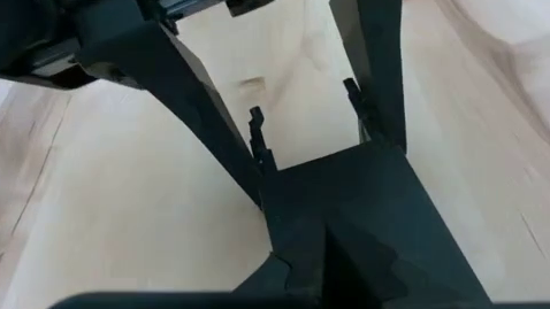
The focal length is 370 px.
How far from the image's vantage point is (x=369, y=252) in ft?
0.246

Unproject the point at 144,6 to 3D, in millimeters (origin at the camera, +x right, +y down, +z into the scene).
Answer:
(-43, -49, 125)

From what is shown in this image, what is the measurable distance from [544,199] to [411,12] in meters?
0.163

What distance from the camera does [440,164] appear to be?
187 mm

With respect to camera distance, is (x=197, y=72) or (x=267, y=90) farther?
(x=267, y=90)

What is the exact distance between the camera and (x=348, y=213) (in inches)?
5.33

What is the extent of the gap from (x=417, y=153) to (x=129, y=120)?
199 millimetres

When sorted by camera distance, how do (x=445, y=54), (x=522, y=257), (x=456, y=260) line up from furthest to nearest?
(x=445, y=54) > (x=522, y=257) > (x=456, y=260)

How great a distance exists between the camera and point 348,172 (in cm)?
14.5

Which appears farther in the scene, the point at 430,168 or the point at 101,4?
the point at 430,168

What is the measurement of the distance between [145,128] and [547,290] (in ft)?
0.797

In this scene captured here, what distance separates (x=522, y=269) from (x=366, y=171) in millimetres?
77

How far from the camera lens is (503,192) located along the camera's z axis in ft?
0.557

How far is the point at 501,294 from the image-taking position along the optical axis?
14.4cm

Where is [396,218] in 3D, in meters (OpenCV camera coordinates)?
(0.043, 0.023, 0.130)

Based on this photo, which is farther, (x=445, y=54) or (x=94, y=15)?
(x=445, y=54)

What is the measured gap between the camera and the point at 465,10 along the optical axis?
25.3 cm

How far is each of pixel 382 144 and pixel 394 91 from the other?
0.071 ft

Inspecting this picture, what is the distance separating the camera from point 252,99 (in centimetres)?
25.0

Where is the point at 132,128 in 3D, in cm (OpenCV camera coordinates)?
(-10.1, -1.9, 26.7)

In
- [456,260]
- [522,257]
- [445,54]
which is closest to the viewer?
[456,260]

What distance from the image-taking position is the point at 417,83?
223 millimetres
